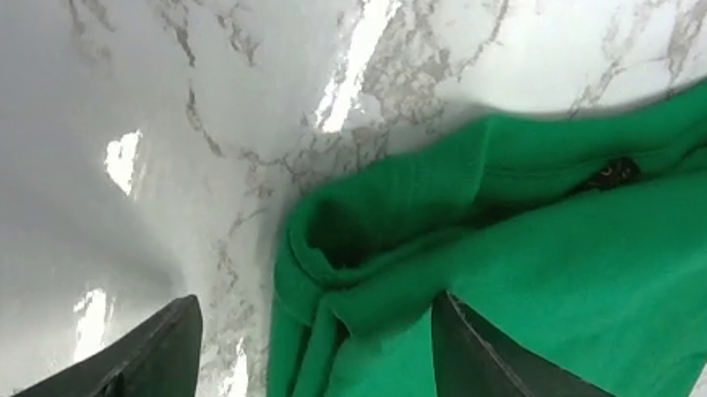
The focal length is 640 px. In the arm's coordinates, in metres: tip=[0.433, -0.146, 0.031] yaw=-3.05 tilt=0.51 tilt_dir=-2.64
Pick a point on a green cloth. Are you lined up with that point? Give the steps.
Green cloth: pixel (623, 282)
Where the gripper would land: (310, 303)
Offset right in the picture ≈ 0.086 m
Offset up in the picture ≈ -0.014 m, after correcting for the viewing angle (in raw pixels, the point is above the landing spot)
Picture right, in the arm's axes = (cos(yaw), sin(yaw)) = (cos(-3.05), sin(-3.05)) = (-0.996, -0.091)
Picture up, in the arm's axes = (-sin(yaw), cos(yaw)) = (0.091, -0.996)
Move = offset right × picture right + offset up × picture up = 0.086 × (-0.996, -0.091) + (-0.014) × (0.091, -0.996) = (-0.087, 0.006) m
Target = tip + move = (0.433, -0.146) + (-0.087, 0.006) = (0.346, -0.140) m
Length of the move = √((-0.087)² + 0.006²) = 0.087 m
Lined up (within 0.02 m)? 0.087 ≥ 0.02, so no
